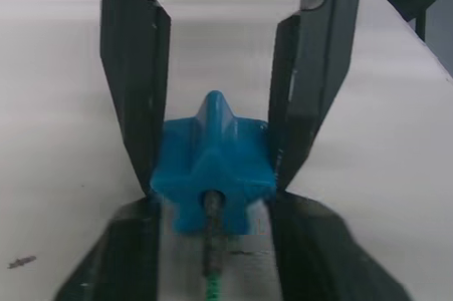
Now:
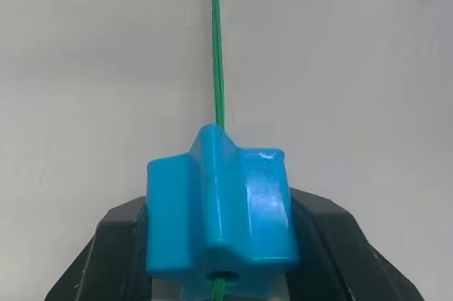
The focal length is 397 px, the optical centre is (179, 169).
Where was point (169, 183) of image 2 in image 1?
moved
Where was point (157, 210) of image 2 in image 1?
moved
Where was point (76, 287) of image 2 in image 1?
on the gripper
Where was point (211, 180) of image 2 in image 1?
moved
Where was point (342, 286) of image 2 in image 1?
on the gripper
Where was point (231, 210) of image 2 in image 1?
moved
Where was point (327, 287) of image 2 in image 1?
on the gripper
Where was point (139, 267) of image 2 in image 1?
on the gripper
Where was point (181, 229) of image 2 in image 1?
moved
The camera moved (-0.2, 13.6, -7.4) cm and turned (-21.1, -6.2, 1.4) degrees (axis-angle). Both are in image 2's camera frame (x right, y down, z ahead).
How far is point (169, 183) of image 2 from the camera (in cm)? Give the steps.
Match in image 1: it moved, so can't triangulate
Depth by eye ~ 8.9 cm
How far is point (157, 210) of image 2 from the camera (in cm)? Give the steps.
Match in image 1: it moved, so can't triangulate
Depth by eye ~ 8.6 cm
